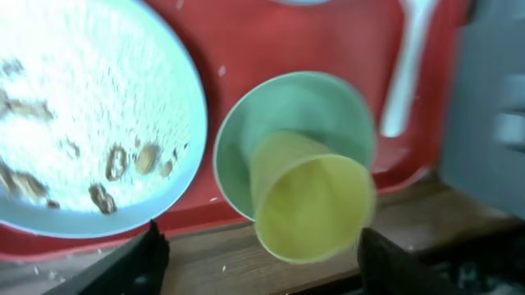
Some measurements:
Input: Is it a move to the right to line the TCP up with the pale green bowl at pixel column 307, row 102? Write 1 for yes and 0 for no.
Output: 1
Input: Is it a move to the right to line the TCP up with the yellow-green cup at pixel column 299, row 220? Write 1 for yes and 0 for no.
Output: 1
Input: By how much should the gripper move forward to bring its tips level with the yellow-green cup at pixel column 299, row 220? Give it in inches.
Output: 3.1in
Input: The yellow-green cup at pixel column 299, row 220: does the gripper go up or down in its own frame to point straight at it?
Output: down
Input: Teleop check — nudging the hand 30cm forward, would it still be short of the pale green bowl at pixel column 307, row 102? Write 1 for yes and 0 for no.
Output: 0
